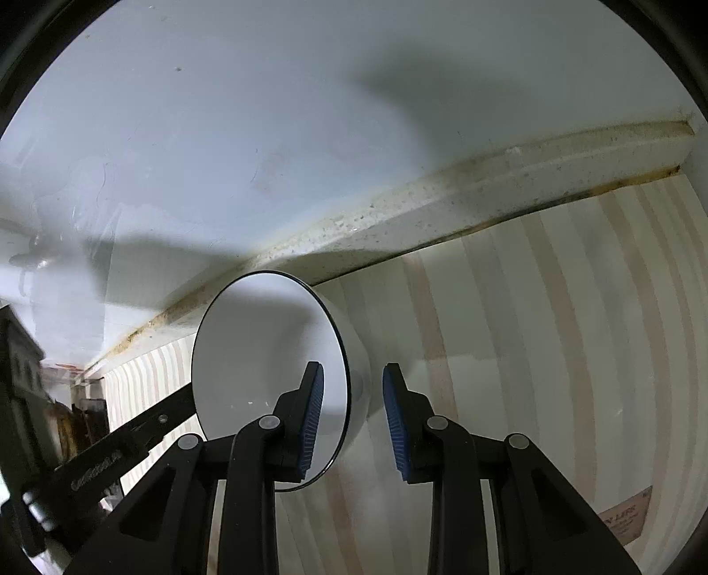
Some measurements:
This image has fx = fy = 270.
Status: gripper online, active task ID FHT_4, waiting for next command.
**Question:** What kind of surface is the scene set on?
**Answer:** It is a pale surface with beige and grey stripes, next to a whitish wall.

**Question:** If you measured straight from the white bowl located at [266, 372] to the striped tabletop located at [531, 332] with a ruler, what would you get? (in centimetres)
**Answer:** 16.5cm.

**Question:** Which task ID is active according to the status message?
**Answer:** FHT_4

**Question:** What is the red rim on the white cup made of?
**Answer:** The rim is dark, not red; its material isn't clear.

**Question:** I need to know: is the striped tabletop located at [531, 332] over 8cm from the camera?
**Answer:** Yes.

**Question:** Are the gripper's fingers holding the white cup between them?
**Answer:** No, they aren't gripping it.

